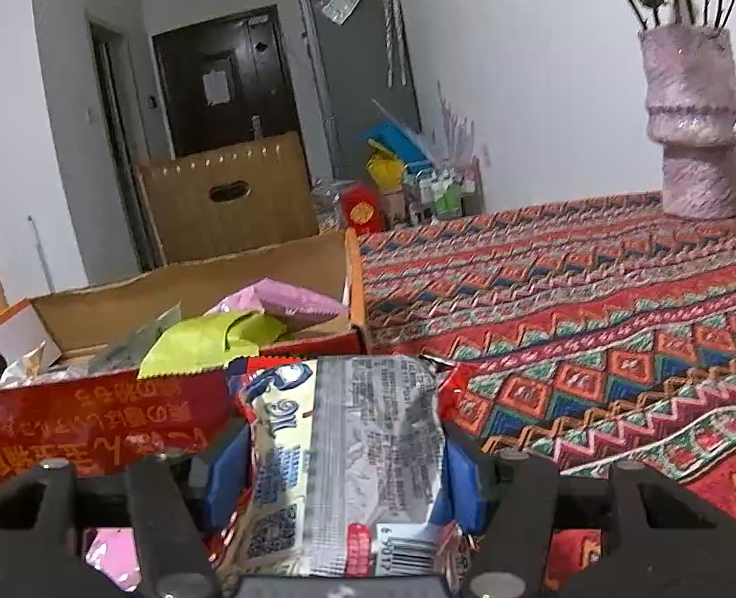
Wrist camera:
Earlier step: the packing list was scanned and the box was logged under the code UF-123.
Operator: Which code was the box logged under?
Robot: The box was logged under the code UF-123.
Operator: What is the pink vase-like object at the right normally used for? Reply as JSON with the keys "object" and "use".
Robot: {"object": "vase", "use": "holding flowers or stems"}
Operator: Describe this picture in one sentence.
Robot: A gripper holds a snack packet in front of an open cardboard box of other packets, on a table with a colorful patterned cloth, with a dark door in the background.
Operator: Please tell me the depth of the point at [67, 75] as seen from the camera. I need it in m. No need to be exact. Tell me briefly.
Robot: That's 2.6 metres.
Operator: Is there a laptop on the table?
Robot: No, there isn't.
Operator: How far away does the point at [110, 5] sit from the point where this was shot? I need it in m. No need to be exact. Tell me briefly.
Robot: Its depth is about 3.3 metres.
